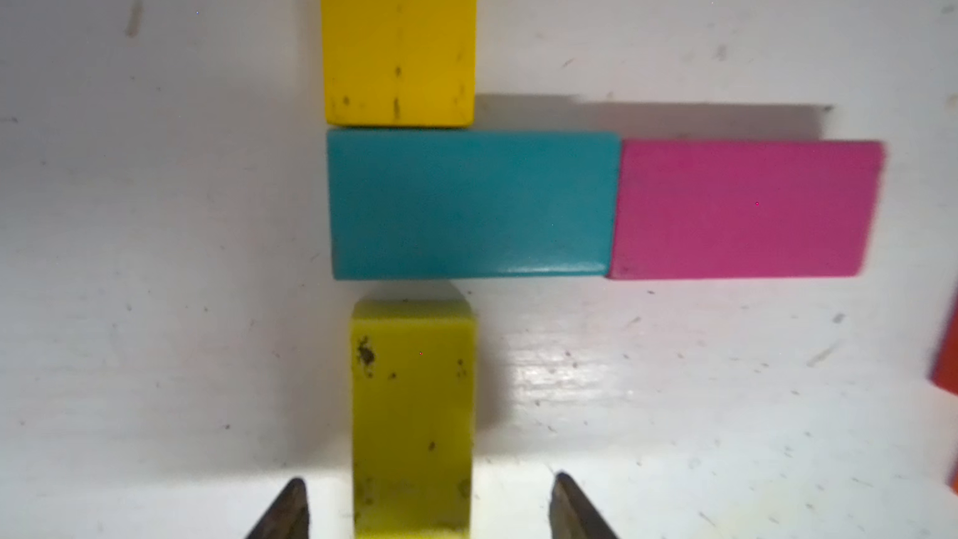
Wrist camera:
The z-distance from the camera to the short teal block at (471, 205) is 8.6 cm.
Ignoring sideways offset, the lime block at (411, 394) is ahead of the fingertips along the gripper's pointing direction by 0.8 cm.
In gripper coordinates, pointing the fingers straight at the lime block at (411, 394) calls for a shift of 0.3 cm to the left and 2.0 cm up.
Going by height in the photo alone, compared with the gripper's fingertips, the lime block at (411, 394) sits higher.
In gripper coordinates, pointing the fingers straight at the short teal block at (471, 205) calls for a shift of 0.9 cm to the right and 5.8 cm up.
